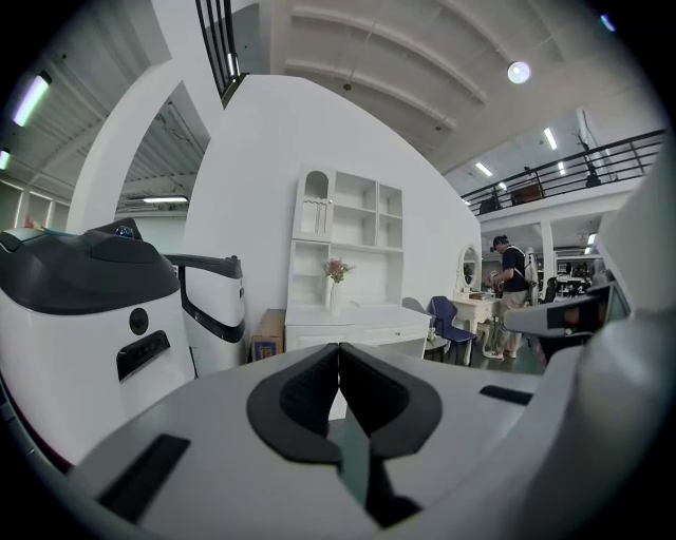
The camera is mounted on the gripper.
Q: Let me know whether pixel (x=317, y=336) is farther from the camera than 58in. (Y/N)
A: N.
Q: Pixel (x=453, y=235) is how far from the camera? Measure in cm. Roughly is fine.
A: The camera is 203cm from pixel (x=453, y=235).
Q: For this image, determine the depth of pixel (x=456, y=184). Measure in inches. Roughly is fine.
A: 159in or so.
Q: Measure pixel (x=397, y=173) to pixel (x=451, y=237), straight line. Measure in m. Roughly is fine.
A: 1.20m or so.
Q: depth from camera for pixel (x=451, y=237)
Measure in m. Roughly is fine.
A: It's about 2.01m away.
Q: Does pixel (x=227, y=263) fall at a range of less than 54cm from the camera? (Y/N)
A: N.
